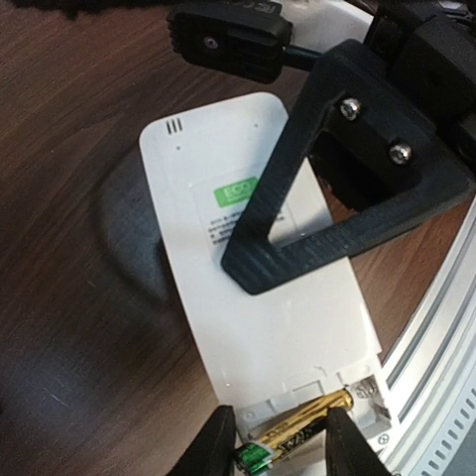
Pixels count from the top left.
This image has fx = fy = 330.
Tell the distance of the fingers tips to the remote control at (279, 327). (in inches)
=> Approximately 1 in.
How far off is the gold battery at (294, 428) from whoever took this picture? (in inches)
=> Approximately 4 in.
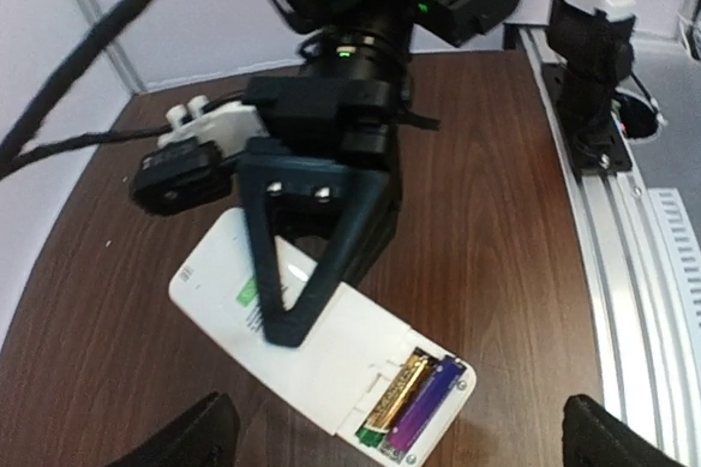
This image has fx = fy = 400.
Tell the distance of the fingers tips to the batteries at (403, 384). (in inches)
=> Approximately 2 in.
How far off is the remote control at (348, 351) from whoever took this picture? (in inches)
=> Approximately 6 in.
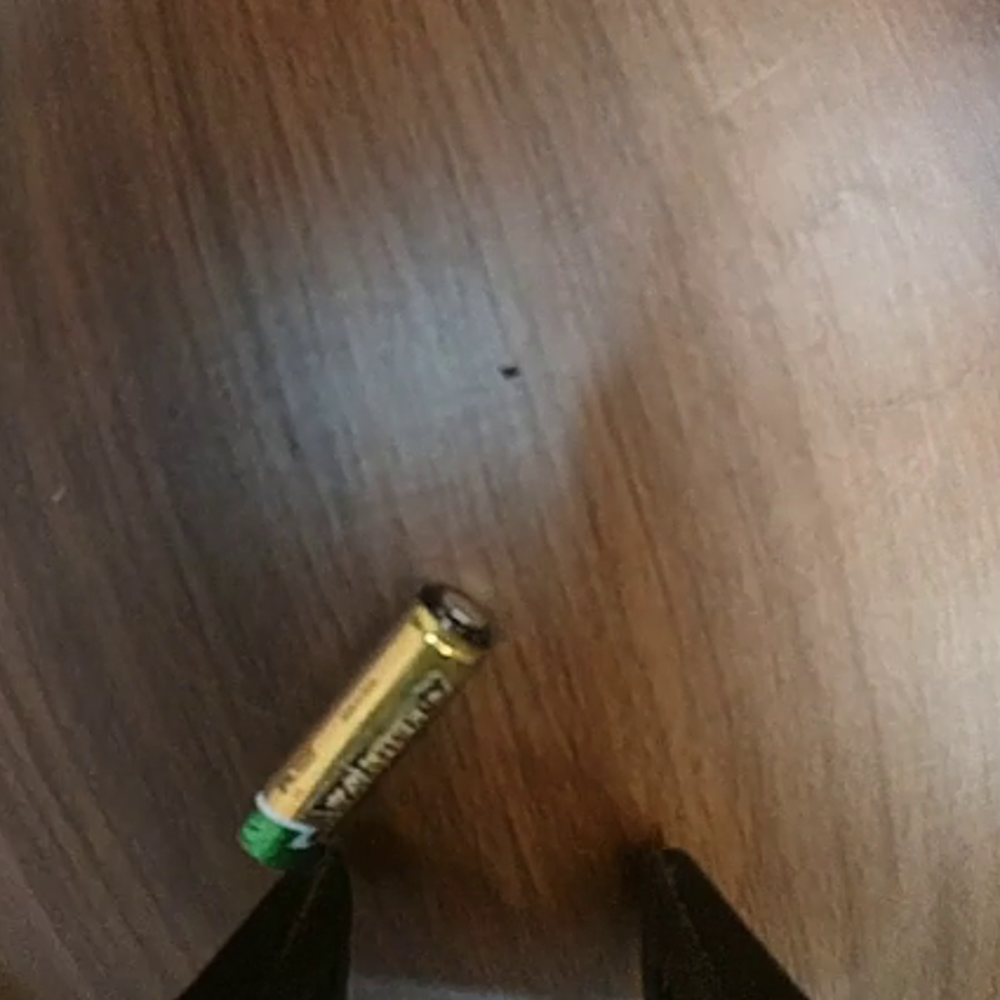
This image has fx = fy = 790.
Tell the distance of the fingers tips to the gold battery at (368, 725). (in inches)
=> Approximately 1 in.
